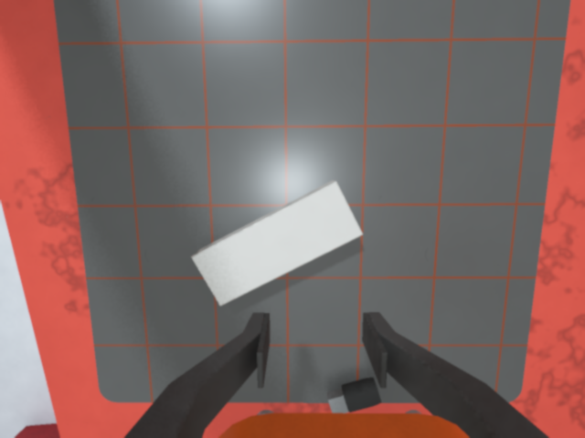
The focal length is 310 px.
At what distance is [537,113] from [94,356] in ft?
1.293

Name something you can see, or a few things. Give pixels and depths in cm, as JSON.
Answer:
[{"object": "plug", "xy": [355, 396], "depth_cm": 24.7}, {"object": "block", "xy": [277, 243], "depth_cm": 21.9}]

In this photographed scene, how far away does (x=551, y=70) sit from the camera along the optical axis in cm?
22.1

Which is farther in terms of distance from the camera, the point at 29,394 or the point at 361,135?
the point at 29,394

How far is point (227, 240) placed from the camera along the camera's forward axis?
21.9 cm

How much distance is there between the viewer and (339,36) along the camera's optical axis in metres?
0.219

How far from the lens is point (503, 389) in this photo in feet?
0.859

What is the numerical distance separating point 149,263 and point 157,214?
1.57 inches

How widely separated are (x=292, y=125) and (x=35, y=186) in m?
0.201

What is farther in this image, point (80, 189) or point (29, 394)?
point (29, 394)

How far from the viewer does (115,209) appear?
240mm

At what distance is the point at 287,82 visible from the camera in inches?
8.84

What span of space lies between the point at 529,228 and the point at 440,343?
4.48 inches

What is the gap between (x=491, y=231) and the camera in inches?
9.47

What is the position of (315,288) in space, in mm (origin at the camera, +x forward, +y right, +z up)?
(249, 19, -56)

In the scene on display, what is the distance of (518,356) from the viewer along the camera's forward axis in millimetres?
257

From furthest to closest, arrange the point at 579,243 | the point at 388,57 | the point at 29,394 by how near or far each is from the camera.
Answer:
the point at 29,394 > the point at 579,243 > the point at 388,57

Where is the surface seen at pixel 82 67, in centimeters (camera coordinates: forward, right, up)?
(22.4, -15.0, 10.9)
